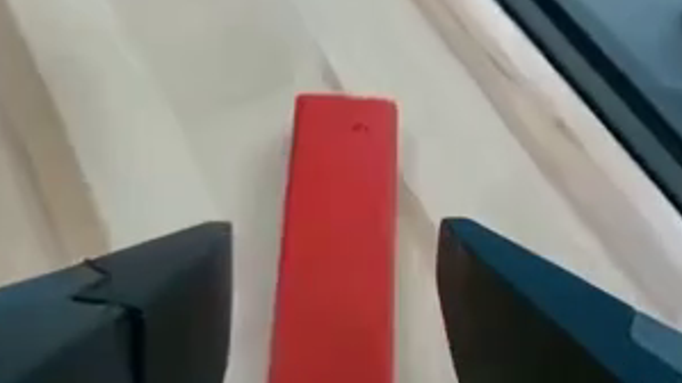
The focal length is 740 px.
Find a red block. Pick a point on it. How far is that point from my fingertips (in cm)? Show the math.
Where the fingertips would meet: pixel (333, 256), depth: about 11.0 cm
Red block: pixel (331, 361), depth: about 14.5 cm
Ahead = object depth - fingertip depth = 14.5 - 11.0 = 3.5 cm
Right of the fingertips: about 0.3 cm
Down from the fingertips: about 2.7 cm
Straight-line distance = sqrt(ahead^2 + right^2 + down^2) = sqrt(3.5^2 + 0.3^2 + 2.7^2) = 4.4 cm
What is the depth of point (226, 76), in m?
0.203
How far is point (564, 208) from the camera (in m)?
0.182
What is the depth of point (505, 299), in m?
0.081
